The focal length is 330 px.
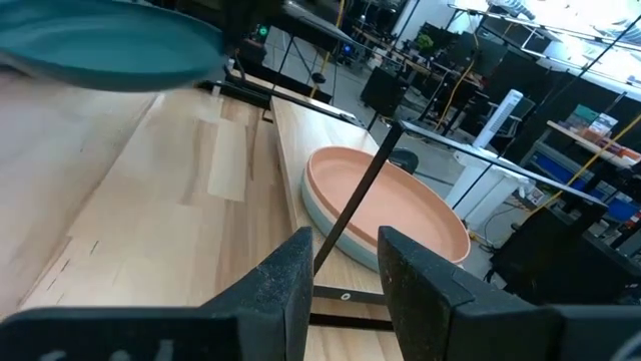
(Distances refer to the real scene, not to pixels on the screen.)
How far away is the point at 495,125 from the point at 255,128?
11.840ft

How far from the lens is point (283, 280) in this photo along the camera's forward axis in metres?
0.068

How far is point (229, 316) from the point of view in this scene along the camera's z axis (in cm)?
3.5

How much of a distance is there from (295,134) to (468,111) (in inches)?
148.74

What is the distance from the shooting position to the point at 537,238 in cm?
198.1

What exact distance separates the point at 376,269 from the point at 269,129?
0.345m

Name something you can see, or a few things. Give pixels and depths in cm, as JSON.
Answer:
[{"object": "peach plate", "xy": [386, 210], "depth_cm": 37.3}]

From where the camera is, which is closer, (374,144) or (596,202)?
(596,202)

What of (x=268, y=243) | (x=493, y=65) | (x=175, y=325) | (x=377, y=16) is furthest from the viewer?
(x=377, y=16)

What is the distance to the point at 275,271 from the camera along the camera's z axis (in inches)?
2.86

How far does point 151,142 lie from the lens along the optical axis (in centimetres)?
37.8

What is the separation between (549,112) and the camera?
3598 mm

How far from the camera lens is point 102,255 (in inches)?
9.37

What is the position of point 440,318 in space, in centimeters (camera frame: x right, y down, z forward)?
(2.4, 2.7, 6.5)

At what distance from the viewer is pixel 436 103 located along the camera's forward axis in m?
3.787

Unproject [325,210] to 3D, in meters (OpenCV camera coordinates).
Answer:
(0.005, 0.023, 0.279)

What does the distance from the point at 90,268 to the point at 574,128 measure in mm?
4334
